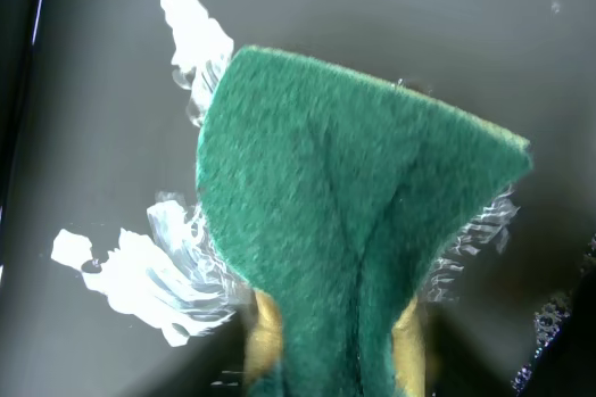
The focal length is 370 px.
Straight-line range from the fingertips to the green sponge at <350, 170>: 4.2 centimeters.
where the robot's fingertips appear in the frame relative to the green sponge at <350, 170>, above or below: Below.
